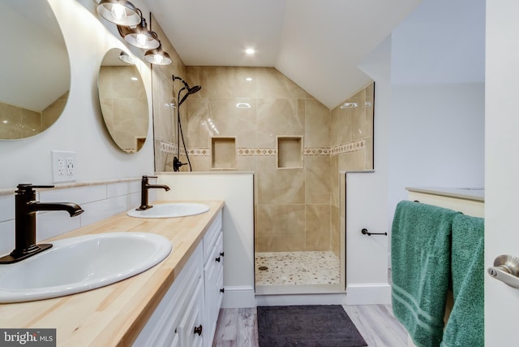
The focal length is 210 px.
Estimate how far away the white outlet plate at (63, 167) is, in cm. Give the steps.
Opposite edges: (63, 150), (63, 183)
Actual size ≈ 12.9 cm
Size in pixels = 183 - 150 = 33 px
Distance = focal length · actual size / size in pixels = 210 · 12.9 / 33 = 82.1 cm
